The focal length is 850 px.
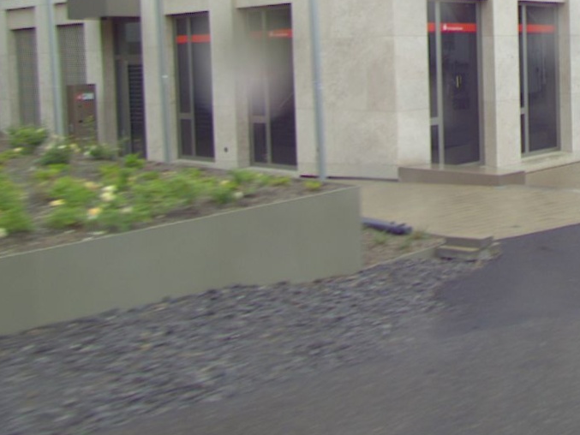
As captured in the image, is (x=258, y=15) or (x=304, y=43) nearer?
(x=304, y=43)

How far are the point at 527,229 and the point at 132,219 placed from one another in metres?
4.37

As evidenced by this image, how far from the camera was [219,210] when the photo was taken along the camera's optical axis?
5994mm

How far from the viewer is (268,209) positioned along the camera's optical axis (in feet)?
20.3

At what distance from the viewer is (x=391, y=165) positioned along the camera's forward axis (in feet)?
48.3

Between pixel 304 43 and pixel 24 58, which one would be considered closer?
pixel 304 43

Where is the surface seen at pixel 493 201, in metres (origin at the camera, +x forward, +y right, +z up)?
(11.11, 2.67, 0.17)

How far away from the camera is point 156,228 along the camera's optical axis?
5.65 meters

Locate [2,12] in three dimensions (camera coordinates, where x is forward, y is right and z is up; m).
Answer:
(26.01, -8.05, 5.72)

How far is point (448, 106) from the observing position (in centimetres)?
1573

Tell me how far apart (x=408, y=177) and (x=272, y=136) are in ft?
13.6

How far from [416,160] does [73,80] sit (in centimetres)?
1227

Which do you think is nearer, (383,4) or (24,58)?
(383,4)

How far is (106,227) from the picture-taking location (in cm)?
564

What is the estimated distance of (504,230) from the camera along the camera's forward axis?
332 inches

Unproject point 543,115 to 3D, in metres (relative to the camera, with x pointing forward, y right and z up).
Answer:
(17.72, 5.44, 2.05)

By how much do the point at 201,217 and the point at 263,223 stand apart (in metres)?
0.52

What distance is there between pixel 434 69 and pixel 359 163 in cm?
220

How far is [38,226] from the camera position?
5.56 m

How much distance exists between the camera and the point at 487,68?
16.1 m

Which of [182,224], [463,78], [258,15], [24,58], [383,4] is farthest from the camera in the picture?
[24,58]

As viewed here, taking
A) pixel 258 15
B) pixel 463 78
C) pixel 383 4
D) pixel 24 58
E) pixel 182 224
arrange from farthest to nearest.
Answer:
pixel 24 58 → pixel 258 15 → pixel 463 78 → pixel 383 4 → pixel 182 224

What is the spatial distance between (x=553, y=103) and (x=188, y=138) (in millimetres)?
8334
